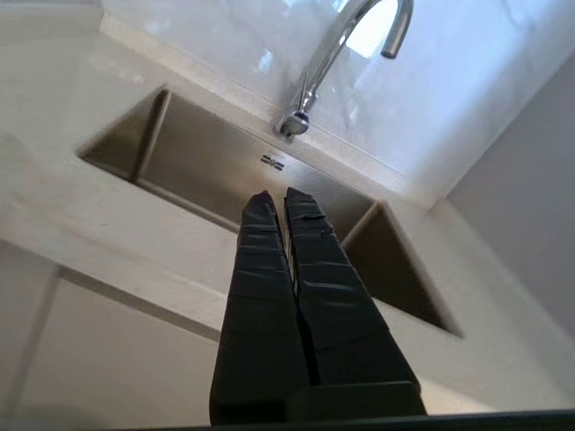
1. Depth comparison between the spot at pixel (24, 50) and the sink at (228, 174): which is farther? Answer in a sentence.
When the spot at pixel (24, 50) and the sink at (228, 174) are compared by camera distance, the farther is the sink at (228, 174).
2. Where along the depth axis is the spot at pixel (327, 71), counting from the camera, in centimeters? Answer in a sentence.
Seen from the camera, the spot at pixel (327, 71) lies at a depth of 79.4 cm.
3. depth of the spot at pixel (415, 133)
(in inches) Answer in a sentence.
Relative to the camera, the spot at pixel (415, 133) sits at a depth of 35.1 in.
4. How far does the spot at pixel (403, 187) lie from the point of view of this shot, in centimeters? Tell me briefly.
The spot at pixel (403, 187) sits 95.6 cm from the camera.
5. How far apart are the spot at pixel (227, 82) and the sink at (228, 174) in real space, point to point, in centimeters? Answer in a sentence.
The segment joining the spot at pixel (227, 82) and the sink at (228, 174) has a length of 19.8 cm.
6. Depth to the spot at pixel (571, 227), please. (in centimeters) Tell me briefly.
The depth of the spot at pixel (571, 227) is 63.5 cm.
